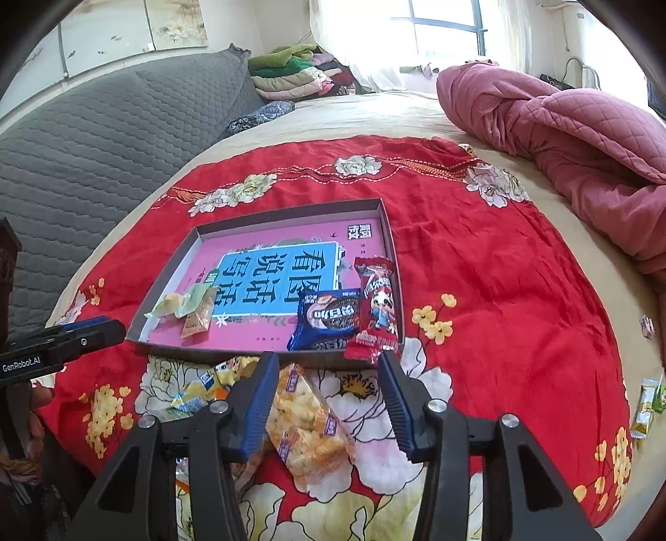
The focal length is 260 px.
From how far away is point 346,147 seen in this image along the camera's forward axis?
0.548 meters

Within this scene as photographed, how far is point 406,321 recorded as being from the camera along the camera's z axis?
22.8 centimetres

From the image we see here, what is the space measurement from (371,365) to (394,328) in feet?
0.146

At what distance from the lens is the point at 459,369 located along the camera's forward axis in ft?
0.597

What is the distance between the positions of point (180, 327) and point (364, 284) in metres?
0.219

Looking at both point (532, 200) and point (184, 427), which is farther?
point (532, 200)

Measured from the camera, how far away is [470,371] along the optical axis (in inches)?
7.00

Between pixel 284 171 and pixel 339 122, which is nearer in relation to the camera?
pixel 284 171

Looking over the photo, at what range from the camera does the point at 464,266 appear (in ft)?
0.842

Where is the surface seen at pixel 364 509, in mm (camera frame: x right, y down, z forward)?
(22, 145, 123)

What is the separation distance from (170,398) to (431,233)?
353mm

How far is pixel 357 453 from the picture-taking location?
15.7 centimetres

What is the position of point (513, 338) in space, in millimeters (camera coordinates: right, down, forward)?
(169, 44, 190)

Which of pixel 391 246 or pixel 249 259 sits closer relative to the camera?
pixel 391 246

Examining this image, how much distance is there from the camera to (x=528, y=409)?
0.145m

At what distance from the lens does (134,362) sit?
0.232 meters

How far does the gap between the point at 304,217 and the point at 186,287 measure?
0.194m

